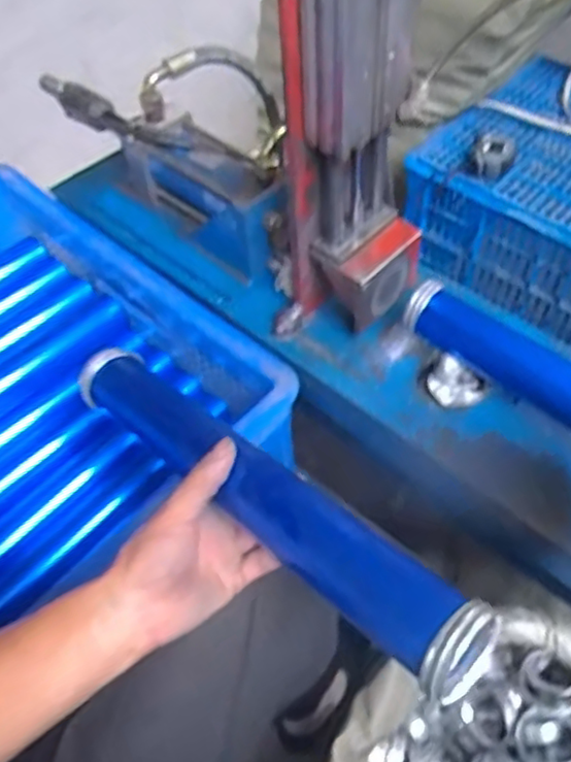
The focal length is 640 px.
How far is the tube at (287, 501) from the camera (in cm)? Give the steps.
Edges: (105, 351), (481, 672)
Physical size ~ 33.7 cm
Apparent size = sqrt((481 - 105)**2 + (672 - 351)**2) = 494 px
Distance = focal length * physical size / apparent size = 640 * 33.7 / 494 = 43.7 cm
